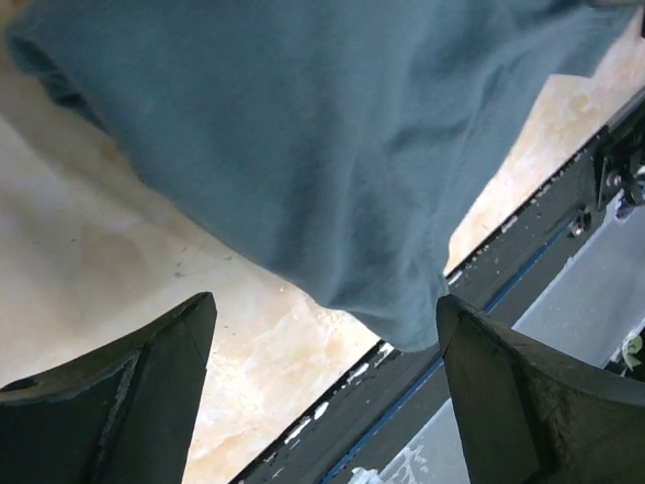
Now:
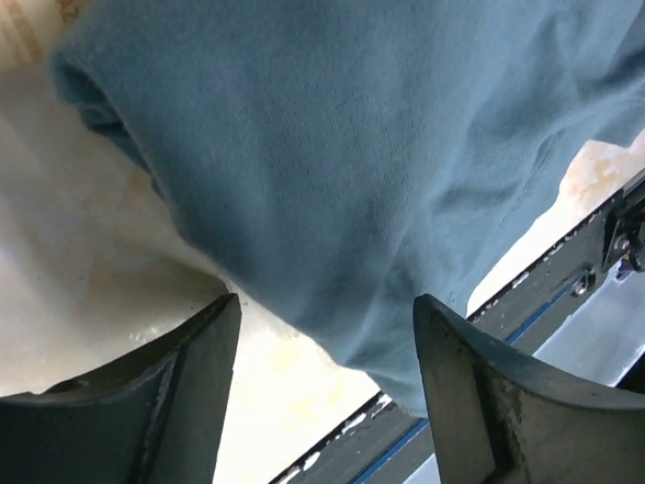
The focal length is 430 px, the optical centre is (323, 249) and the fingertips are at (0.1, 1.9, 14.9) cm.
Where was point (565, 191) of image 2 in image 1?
[540, 130]
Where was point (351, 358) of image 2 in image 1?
[332, 299]
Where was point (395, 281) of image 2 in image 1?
[359, 220]
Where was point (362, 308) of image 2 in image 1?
[329, 247]
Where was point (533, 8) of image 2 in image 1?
out of view
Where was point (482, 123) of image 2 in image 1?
[421, 64]
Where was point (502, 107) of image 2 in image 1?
[440, 46]
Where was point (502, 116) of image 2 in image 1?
[441, 55]
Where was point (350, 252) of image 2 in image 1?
[303, 189]
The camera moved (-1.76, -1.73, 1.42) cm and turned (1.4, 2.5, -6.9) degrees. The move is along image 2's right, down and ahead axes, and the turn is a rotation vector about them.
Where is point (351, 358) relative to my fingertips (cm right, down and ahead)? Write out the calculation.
Match in image 1: (332, 299)
Lens distortion: small
Without the rotation = (332, 299) rotated by (-1.4, -2.5, 6.9) degrees = (307, 309)
Shift in y = 309 − 358 = -49 px
Pixels from centre = 309 − 249 = 60 px
Depth = (focal length × move down − pixels from centre × move ahead) / shift = (430 × (-1.73) − 60 × 1.42) / (-49) = (-743.9 − 85.2) / (-49) = -829.1 / (-49) = 16.9 cm
Right of the camera = (x − centre x) × depth / focal length = (351 − 323) × 16.9 / 430 = 1.1 cm
Down from the camera = (y − centre y) × depth / focal length = (358 − 249) × 16.9 / 430 = 4.3 cm
From the fingertips = (right, down, depth) − fingertips = (1.1, 4.3, 16.9) − (0.1, 1.9, 14.9) = (1.0, 2.4, 2.0) cm
Between the fingers? no
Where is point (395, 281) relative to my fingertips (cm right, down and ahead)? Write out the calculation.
Match in image 1: (359, 220)
Lens distortion: small
Without the rotation = (359, 220) rotated by (-1.4, -2.5, 6.9) degrees = (343, 234)
Shift in x = 343 − 395 = -52 px
Pixels from centre = 343 − 323 = 20 px
Depth = (focal length × move right − pixels from centre × move ahead) / shift = (430 × (-1.76) − 20 × 1.42) / (-52) = (-756.8 − 28.4) / (-52) = -785.2 / (-52) = 15.1 cm
Right of the camera = (x − centre x) × depth / focal length = (395 − 323) × 15.1 / 430 = 2.5 cm
Down from the camera = (y − centre y) × depth / focal length = (281 − 249) × 15.1 / 430 = 1.1 cm
From the fingertips = (right, down, depth) − fingertips = (2.5, 1.1, 15.1) − (0.1, 1.9, 14.9) = (2.4, -0.8, 0.2) cm
Between the fingers? maybe
